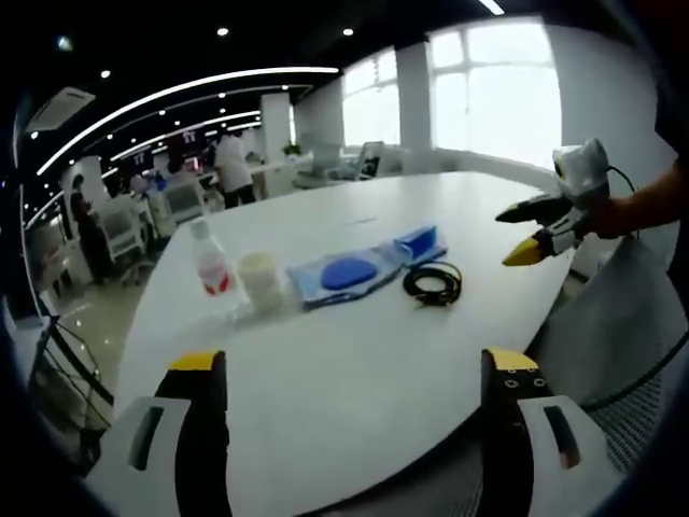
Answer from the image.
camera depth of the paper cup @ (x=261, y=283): 32.6 cm
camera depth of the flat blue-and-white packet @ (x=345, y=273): 43.0 cm
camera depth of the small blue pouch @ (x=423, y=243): 49.2 cm
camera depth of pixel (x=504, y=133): 172.6 cm
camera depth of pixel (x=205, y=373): 7.6 cm
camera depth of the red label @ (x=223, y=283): 30.0 cm
